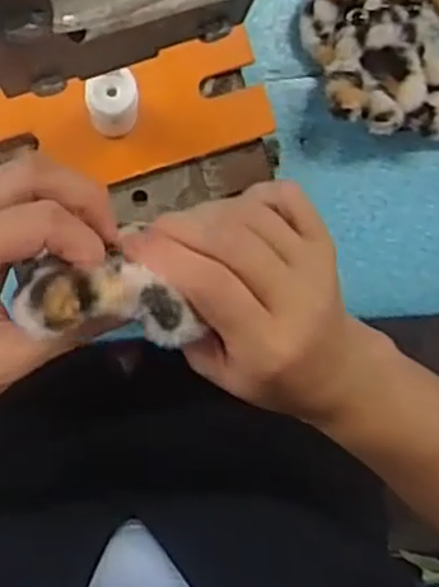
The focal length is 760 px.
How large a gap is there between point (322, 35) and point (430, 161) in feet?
0.346

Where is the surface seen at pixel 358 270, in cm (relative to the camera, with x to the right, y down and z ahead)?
(8.6, -1.4, 48.0)

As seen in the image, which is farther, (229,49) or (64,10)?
(229,49)

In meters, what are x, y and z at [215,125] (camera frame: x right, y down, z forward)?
(-0.002, -0.093, 0.419)

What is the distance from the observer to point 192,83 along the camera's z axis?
417 mm

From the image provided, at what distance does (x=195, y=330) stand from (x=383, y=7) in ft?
0.860

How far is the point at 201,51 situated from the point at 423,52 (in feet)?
0.442

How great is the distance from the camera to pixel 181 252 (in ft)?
1.017

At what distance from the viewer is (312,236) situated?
0.339 meters

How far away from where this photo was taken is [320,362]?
35.3 centimetres

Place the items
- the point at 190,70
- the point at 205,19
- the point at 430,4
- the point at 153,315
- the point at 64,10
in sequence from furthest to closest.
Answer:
1. the point at 430,4
2. the point at 190,70
3. the point at 153,315
4. the point at 205,19
5. the point at 64,10

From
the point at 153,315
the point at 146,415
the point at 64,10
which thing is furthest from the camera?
the point at 146,415

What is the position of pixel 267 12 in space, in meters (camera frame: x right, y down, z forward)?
(0.030, -0.173, 0.466)

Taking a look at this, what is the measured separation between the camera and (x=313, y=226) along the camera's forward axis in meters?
0.341

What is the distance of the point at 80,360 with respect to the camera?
54.6 cm

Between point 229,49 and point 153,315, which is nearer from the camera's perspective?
point 153,315

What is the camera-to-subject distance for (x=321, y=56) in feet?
1.517

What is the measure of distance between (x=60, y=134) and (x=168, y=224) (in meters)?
0.123

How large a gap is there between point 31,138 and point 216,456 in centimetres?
24.9

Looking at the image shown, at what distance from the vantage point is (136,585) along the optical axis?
14.07 inches

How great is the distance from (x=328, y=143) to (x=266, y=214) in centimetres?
16.2

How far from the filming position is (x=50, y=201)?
300mm

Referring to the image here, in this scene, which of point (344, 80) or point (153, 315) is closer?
point (153, 315)
